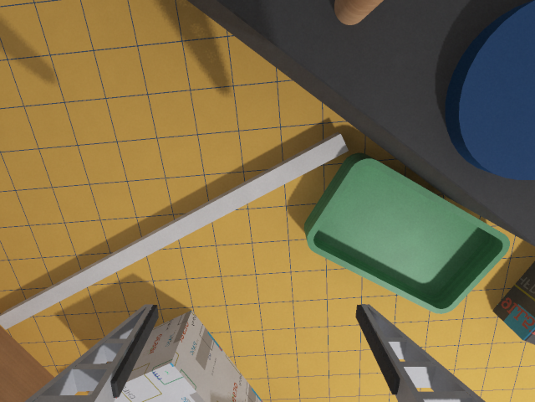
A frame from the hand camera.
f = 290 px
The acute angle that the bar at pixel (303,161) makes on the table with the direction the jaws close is 30°.
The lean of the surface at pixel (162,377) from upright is 90°.
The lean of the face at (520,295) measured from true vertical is 0°.
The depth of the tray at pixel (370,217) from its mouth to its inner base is 1.2 cm.
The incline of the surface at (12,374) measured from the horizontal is 90°.
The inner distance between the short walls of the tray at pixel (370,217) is 8.8 cm.
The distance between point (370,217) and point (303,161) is 5.0 cm.
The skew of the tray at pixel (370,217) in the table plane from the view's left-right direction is 28°.
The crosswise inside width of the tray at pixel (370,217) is 4.8 cm.
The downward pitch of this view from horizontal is 71°.
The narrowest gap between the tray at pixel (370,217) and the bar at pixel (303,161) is 0.5 cm.
